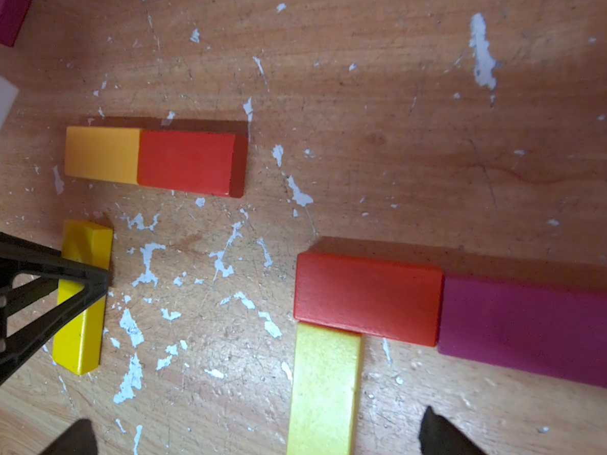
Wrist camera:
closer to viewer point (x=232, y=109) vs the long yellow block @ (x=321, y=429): the long yellow block @ (x=321, y=429)
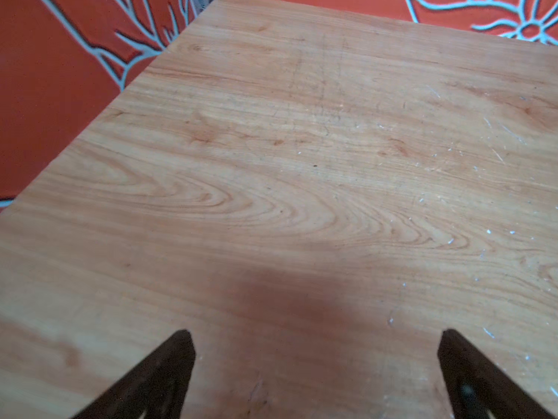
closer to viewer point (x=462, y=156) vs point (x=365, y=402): point (x=365, y=402)
